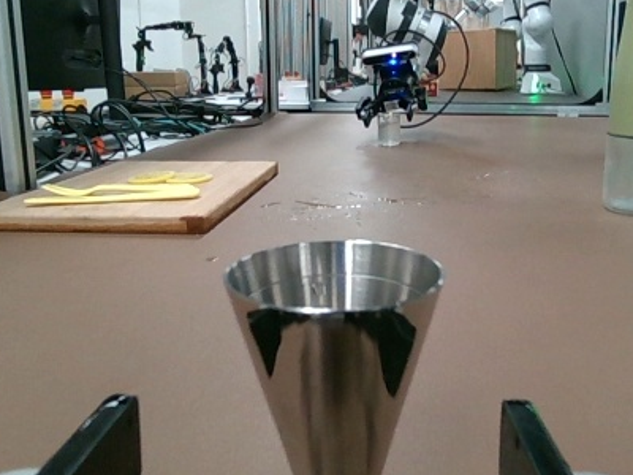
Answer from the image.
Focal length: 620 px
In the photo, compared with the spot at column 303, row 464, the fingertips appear higher.
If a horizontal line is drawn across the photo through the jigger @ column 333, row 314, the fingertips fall below it.
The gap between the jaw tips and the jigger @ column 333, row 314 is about 62 mm.
